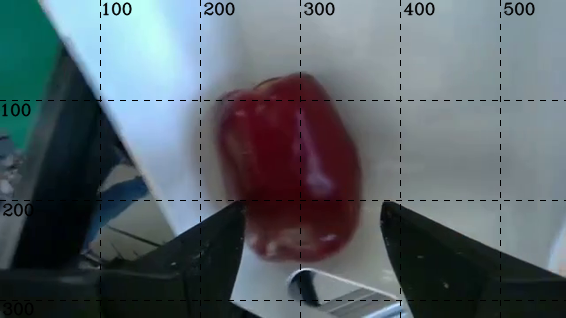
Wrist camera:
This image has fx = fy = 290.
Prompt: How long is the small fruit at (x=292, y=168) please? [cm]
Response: 7.7

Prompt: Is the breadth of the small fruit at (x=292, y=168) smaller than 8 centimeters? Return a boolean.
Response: true

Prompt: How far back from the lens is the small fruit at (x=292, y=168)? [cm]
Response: 10.8

